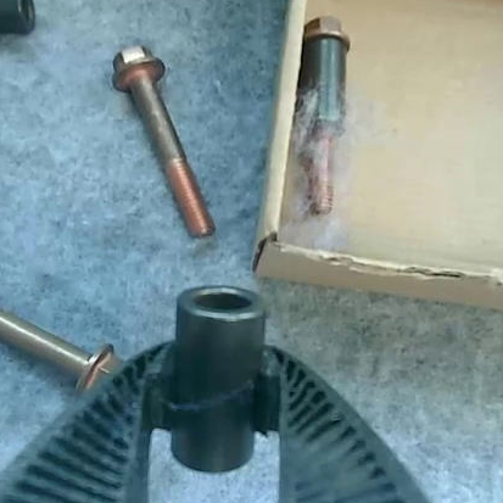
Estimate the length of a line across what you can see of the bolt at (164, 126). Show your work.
Physical size ≈ 7.3 cm
Edge pixels: (125, 48), (214, 225)
Apparent size = √((214 - 125)² + (225 - 48)²) = 198 px
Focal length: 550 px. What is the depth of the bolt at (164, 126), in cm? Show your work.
Distance = focal length · physical size / apparent size = 550 · 7.3 / 198 = 20.3 cm
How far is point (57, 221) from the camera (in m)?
0.201
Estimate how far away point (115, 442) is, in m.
0.094
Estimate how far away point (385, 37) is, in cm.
22.8
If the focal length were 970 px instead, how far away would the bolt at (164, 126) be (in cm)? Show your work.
Distance = focal length · physical size / apparent size = 970 · 7.3 / 198 = 35.8 cm
